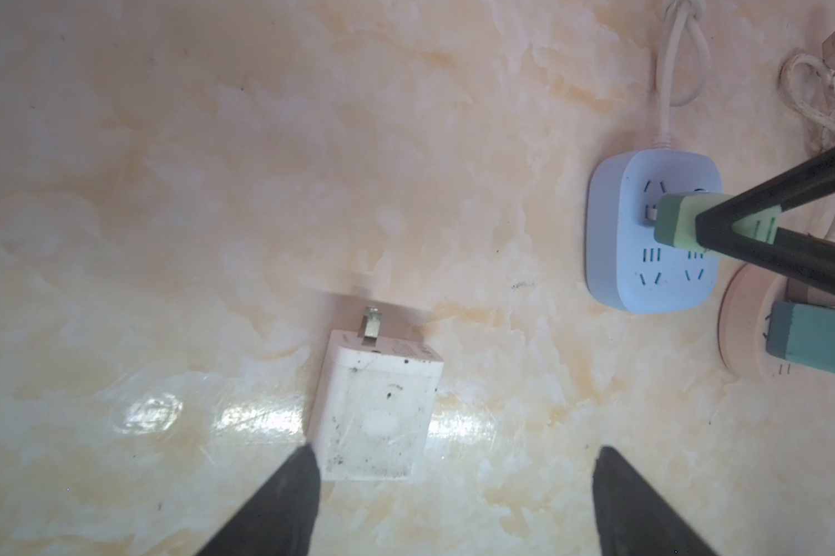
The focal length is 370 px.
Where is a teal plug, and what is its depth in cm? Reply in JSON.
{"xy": [816, 336], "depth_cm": 27.0}
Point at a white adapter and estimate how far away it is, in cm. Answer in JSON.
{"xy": [368, 426], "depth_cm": 16.9}
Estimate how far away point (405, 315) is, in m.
0.205
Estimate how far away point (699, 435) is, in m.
0.320
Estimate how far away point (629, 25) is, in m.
0.250
